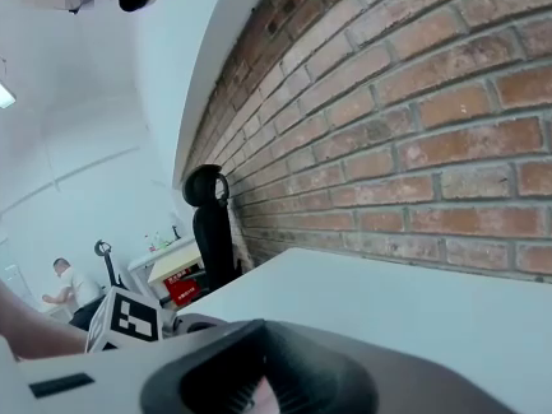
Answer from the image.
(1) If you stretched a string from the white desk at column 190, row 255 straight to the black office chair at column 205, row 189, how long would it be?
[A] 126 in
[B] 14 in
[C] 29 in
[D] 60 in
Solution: C
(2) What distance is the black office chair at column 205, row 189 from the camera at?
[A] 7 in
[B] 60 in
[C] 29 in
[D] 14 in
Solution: C
